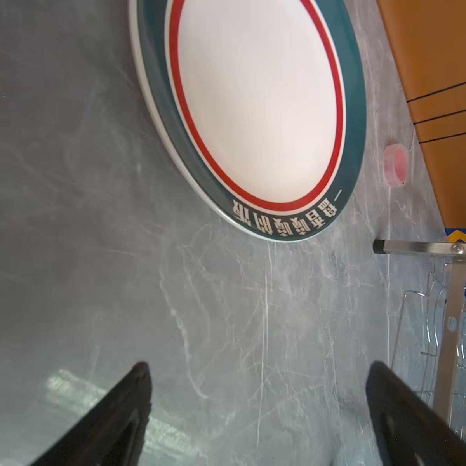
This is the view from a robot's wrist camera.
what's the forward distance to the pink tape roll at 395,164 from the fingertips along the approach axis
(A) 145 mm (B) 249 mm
B
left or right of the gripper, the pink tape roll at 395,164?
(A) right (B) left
A
